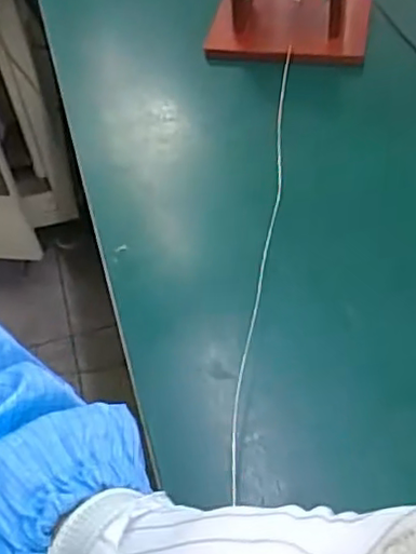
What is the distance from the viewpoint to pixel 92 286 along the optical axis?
1515 millimetres

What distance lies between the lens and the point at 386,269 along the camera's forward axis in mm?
657

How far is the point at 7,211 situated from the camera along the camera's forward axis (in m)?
1.12

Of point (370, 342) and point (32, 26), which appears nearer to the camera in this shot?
point (370, 342)

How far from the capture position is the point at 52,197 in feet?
4.33

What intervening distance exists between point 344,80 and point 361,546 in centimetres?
45.8

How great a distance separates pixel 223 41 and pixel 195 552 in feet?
1.59

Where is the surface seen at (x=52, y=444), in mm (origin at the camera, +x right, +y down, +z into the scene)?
(-58, 62, 251)

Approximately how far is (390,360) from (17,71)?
80.4cm

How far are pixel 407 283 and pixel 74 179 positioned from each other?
816 millimetres

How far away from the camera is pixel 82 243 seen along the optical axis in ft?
4.78

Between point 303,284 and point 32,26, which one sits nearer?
point 303,284

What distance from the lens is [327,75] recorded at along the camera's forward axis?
1.872 ft

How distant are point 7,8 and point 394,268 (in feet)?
2.43

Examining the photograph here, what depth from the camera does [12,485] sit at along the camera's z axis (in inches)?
9.41

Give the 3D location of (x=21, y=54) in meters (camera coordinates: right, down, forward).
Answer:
(-0.309, -0.368, 1.076)

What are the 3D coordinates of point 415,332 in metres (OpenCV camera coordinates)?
(0.201, 0.053, 0.646)

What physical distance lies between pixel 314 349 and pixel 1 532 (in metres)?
0.48

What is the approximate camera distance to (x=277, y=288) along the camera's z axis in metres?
0.69

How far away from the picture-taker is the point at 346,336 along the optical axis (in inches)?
26.81
